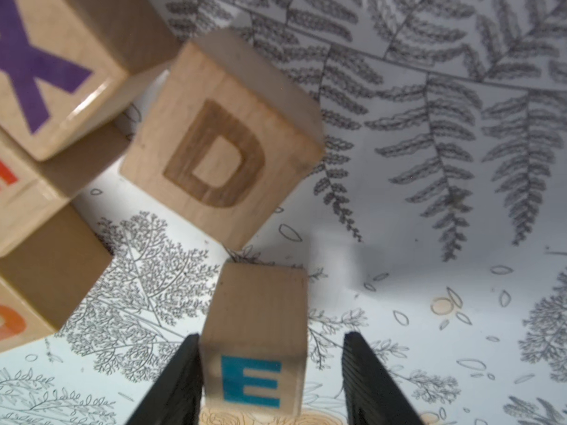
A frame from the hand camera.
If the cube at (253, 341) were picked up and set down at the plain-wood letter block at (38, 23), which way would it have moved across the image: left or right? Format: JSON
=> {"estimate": "left"}
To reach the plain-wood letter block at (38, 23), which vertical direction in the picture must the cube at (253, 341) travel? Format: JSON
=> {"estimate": "up"}
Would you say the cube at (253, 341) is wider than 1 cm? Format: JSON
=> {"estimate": true}
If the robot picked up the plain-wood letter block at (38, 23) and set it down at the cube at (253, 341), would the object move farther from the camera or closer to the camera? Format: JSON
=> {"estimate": "farther"}
